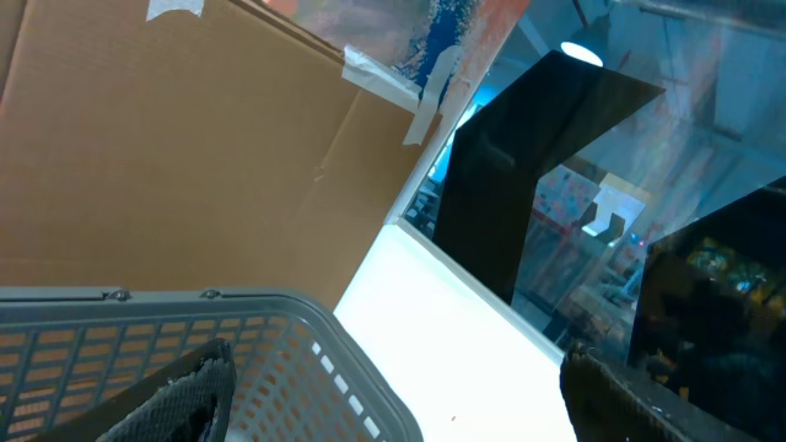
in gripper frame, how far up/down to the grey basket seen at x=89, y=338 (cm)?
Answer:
20.9 down
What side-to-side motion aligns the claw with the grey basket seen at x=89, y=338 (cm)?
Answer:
31.1 left
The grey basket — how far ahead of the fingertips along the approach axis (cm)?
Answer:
23.5
